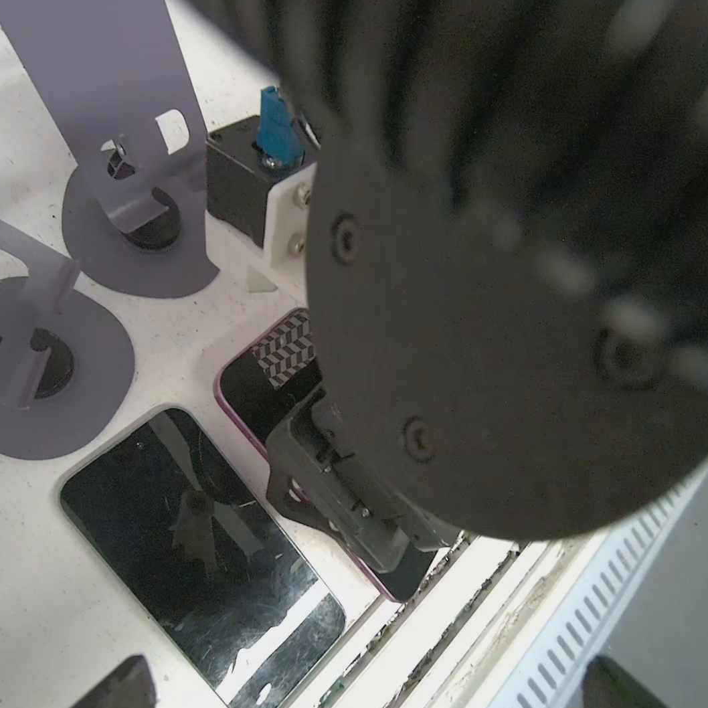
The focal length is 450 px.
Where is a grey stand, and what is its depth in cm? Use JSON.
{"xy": [94, 35], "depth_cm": 16.3}
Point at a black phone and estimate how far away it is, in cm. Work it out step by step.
Pixel: (160, 504)
Edges: (114, 446), (301, 678)
Apparent size = √((301 − 114)² + (678 − 446)²) = 298 px
True size ≈ 14.8 cm
Distance from the camera = focal length × true size / apparent size = 450 × 14.8 / 298 = 22.3 cm
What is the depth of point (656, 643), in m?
0.322
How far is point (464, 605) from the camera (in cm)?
27.8
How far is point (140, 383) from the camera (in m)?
0.238
